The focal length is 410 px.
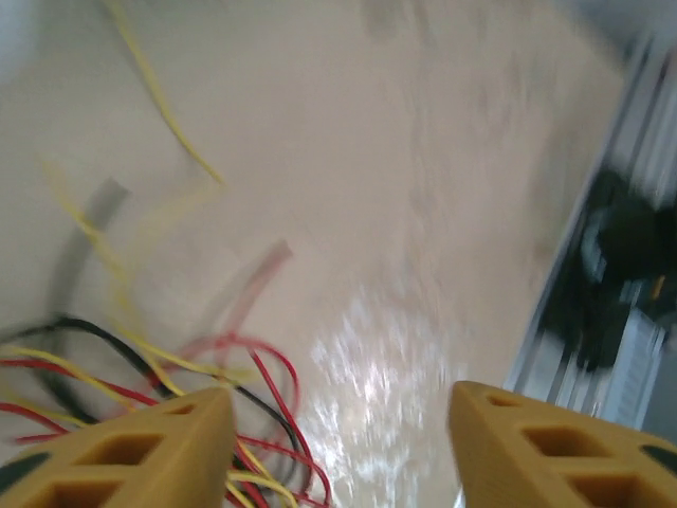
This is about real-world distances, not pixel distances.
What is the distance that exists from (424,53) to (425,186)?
13.0cm

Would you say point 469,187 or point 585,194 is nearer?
point 469,187

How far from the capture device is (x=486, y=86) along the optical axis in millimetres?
378

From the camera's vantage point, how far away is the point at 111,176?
0.243 m

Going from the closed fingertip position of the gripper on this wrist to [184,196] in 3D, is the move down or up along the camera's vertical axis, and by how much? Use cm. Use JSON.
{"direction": "up", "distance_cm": 6.8}

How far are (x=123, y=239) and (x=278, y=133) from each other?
124mm

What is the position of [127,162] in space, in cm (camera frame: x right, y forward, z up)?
(-12.5, 24.8, 5.4)

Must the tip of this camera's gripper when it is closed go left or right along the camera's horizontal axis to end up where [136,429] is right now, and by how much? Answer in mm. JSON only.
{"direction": "left", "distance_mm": 36}

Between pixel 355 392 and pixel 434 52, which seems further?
pixel 434 52

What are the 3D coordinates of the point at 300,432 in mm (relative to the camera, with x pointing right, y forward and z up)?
(-19, 239, -105)

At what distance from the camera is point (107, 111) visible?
0.827 ft

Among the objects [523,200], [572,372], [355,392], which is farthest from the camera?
[523,200]

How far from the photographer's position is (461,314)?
30.3cm

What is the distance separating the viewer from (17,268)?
215 mm

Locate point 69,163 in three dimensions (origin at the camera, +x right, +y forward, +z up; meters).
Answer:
(-0.154, 0.237, 0.051)

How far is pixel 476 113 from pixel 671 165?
0.858ft

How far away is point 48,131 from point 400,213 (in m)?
0.231

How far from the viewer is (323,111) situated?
30.7 centimetres

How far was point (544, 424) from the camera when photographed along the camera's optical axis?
0.071 metres

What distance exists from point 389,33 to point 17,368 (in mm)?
354

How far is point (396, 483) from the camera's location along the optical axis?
254mm

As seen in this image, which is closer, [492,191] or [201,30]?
[201,30]

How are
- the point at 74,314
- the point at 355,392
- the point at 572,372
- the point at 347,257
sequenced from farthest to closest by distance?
the point at 572,372 → the point at 347,257 → the point at 355,392 → the point at 74,314

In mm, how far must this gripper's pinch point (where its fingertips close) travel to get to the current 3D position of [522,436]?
40

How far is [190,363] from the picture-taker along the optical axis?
0.232 meters

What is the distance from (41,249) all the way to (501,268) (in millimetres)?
311

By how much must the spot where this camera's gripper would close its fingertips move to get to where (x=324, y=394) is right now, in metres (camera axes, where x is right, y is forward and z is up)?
(-0.007, 0.159, -0.053)
